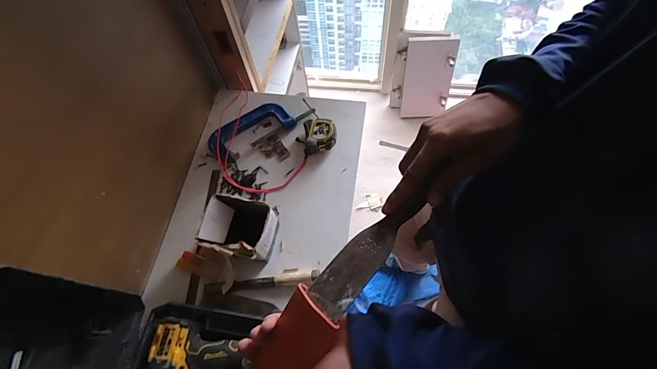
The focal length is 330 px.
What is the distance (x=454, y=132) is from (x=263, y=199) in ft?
1.769

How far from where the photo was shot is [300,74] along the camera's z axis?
1.593 m

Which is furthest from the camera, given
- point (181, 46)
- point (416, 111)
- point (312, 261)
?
point (416, 111)

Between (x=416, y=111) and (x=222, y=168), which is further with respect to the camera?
(x=416, y=111)

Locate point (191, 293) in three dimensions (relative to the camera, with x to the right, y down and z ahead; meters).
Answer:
(-0.282, 0.223, 0.688)

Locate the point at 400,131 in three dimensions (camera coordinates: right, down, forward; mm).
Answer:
(383, -282, 1776)

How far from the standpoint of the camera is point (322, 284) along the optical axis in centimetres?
31.4

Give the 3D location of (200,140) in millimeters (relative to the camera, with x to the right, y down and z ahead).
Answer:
(-325, -112, 848)

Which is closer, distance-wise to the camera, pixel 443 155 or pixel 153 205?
pixel 443 155

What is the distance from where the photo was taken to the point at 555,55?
0.326m

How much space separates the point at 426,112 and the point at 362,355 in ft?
5.500

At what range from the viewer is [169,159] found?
0.778 m

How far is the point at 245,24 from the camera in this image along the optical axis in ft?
2.747

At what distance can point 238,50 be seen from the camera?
859 mm

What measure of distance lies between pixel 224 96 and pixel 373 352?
2.548 feet

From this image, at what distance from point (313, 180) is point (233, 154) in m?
0.208

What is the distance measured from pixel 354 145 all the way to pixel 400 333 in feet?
1.855

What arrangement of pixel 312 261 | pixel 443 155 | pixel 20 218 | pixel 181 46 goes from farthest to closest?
pixel 181 46
pixel 312 261
pixel 20 218
pixel 443 155

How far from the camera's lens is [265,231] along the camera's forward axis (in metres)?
0.640

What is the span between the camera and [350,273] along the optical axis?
1.013 ft

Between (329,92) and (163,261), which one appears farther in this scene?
(329,92)

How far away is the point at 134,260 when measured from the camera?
26.37 inches
